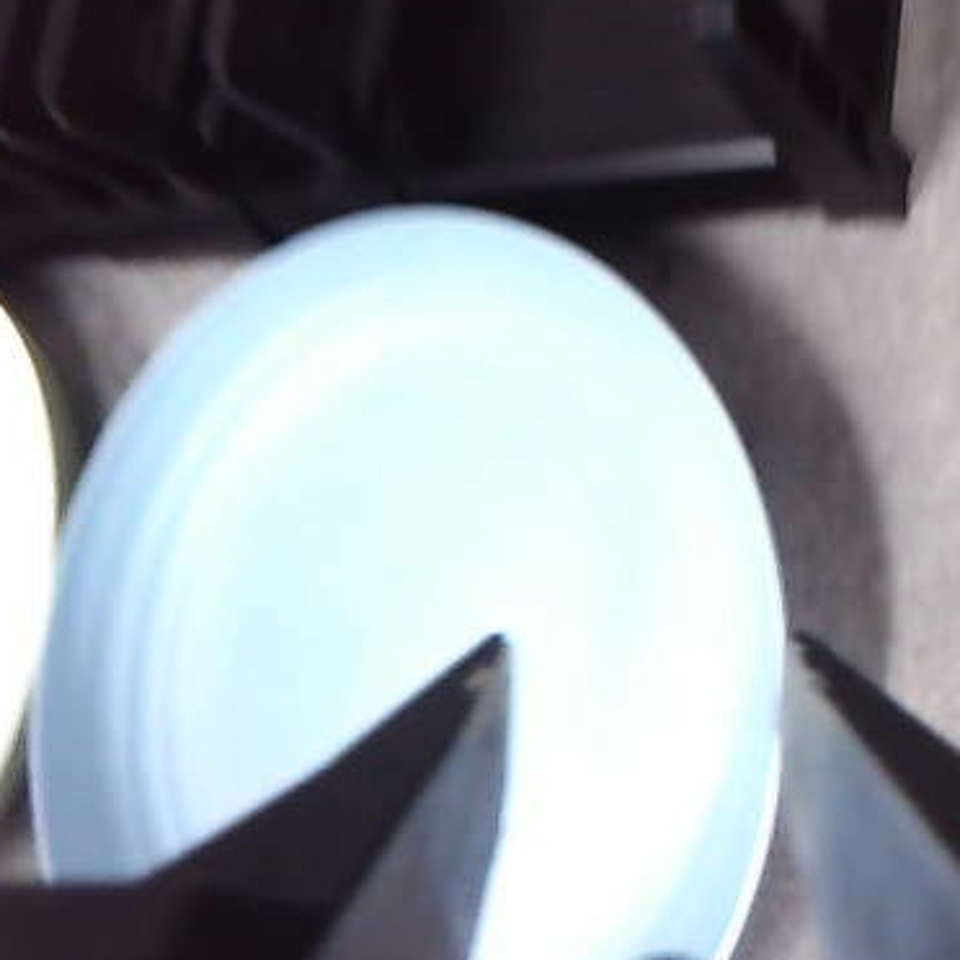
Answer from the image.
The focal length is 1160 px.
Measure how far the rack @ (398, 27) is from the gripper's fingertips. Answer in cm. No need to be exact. 21 centimeters
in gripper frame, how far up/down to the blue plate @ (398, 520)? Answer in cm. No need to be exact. down by 5 centimeters
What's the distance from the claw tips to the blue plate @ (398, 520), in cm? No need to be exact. 17 centimeters
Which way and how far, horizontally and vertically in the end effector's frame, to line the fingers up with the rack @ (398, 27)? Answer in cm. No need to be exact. left by 6 centimeters, up by 6 centimeters
